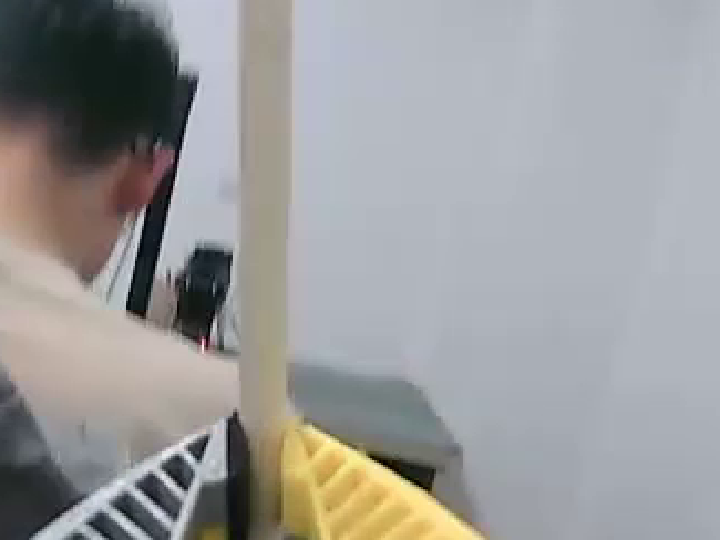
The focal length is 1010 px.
Q1. What's the camera depth reading for the surface at (656, 501)? Round it.
A1. 1.3 m

Q2. At what distance from the camera does the surface at (360, 18) appear? Round it.
A2. 1.8 m

Q3. Tell me which of the surface at (198, 375) and the surface at (714, 200) is more distant from the lens.
A3. the surface at (714, 200)

Q4. Give me the range from the camera to the surface at (530, 248). Round it.
A4. 1.7 m

